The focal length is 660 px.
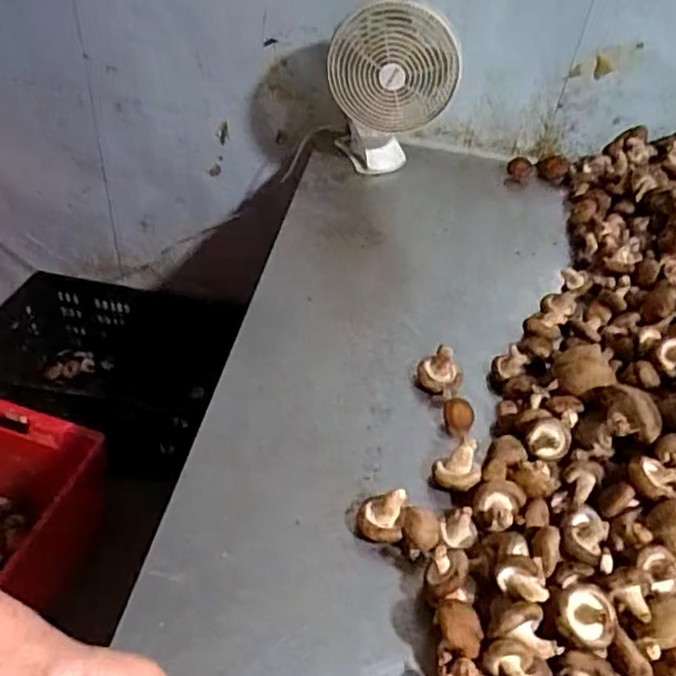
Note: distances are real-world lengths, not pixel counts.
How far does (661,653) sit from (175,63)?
1.242 meters

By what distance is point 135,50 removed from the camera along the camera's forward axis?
1.287 m

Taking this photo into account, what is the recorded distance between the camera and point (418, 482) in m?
0.764

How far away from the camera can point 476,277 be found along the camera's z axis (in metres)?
1.014

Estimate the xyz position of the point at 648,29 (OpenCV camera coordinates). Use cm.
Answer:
(51.2, -50.9, 107.4)

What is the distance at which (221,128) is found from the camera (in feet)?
4.270

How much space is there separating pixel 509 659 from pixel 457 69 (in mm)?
847

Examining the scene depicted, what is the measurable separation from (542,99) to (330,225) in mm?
481

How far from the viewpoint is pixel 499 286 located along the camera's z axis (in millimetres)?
1001

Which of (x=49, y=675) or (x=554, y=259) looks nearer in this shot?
(x=49, y=675)

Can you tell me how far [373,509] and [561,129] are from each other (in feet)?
2.792

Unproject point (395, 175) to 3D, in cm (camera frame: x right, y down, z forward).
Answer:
(10.4, -29.4, 119.1)

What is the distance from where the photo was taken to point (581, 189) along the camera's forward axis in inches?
45.96

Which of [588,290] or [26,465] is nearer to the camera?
[588,290]

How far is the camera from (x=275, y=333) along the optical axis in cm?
90.9

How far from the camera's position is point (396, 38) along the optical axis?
0.985 metres

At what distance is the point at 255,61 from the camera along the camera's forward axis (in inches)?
49.28

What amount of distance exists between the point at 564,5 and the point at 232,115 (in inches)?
25.98

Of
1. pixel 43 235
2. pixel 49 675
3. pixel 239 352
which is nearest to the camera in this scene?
pixel 49 675

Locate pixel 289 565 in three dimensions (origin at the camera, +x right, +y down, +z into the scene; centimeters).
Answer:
(-5.0, 23.2, 68.2)

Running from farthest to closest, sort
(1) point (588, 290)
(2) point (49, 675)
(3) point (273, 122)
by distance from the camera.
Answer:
(3) point (273, 122), (1) point (588, 290), (2) point (49, 675)

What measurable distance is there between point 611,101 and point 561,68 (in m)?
0.105

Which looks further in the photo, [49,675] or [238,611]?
[238,611]
